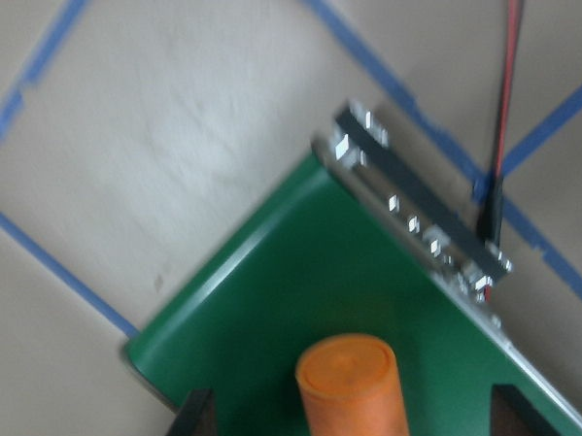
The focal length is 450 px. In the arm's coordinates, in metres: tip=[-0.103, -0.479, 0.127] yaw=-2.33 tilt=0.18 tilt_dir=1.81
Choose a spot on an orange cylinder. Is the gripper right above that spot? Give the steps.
Orange cylinder: at (346, 374)
Going straight down, the gripper lands at: (351, 319)
Error right in the picture ≈ -0.002 m
Error up in the picture ≈ -0.018 m
Picture right, in the arm's axes = (cos(yaw), sin(yaw)) = (cos(-2.33), sin(-2.33)) = (-0.688, -0.725)
Picture up, in the arm's axes = (-sin(yaw), cos(yaw)) = (0.725, -0.688)
Move = error right × picture right + error up × picture up = -0.002 × (-0.688, -0.725) + (-0.018) × (0.725, -0.688) = (-0.012, 0.014) m
Goal = tip + move = (-0.103, -0.479) + (-0.012, 0.014) = (-0.115, -0.465) m
Length of the move = √((-0.012)² + 0.014²) = 0.018 m
Lined up (within 0.02 m)? 0.018 < 0.02, so yes
